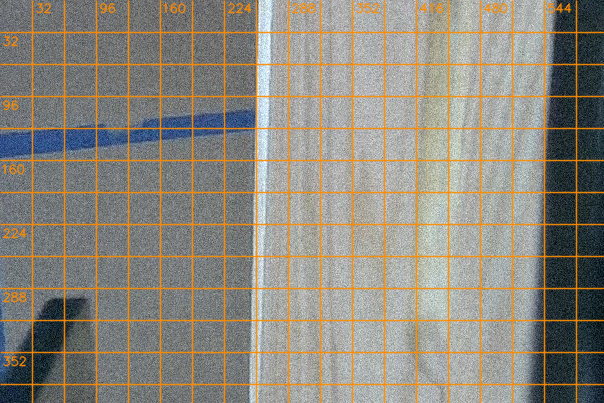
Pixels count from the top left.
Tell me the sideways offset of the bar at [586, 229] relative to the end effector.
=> 1.5 in to the right
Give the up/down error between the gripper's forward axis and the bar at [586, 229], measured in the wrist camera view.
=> 1.1 in up
